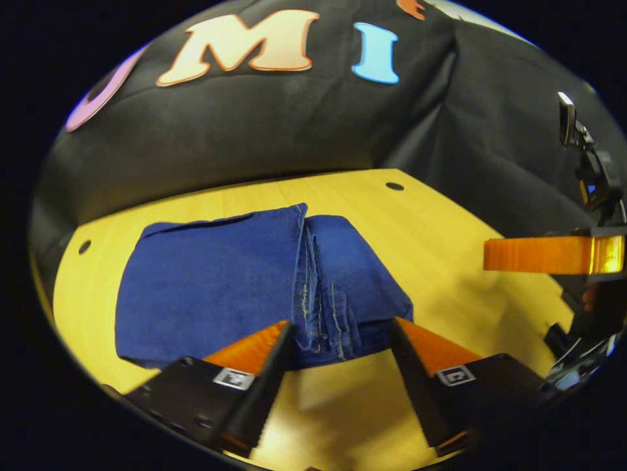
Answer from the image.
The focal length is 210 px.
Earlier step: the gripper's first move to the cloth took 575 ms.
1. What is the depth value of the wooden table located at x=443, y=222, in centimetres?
~33.9 cm
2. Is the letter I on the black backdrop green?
No, the letter I is blue.
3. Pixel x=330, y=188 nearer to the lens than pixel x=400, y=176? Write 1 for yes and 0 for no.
1
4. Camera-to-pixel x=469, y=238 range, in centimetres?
~29.6 cm
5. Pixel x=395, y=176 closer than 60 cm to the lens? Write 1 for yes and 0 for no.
1
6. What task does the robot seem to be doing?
It seems to be folding or handling a piece of clothing on a table.
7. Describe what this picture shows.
A fisheye view shows a folded piece of blue denim on a light wooden table, with black and orange gripper fingers in front, another orange-tipped gripper at the right, and colorful letters on a black cloth behind.
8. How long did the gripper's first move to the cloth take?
It took 575 ms.
